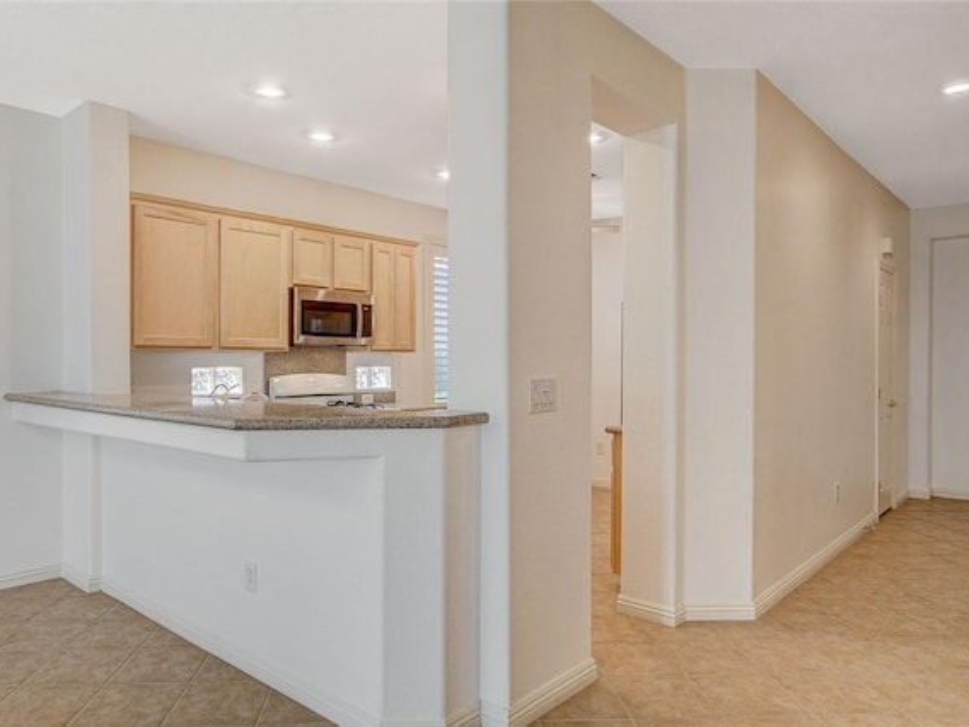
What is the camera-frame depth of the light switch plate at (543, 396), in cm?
234.6
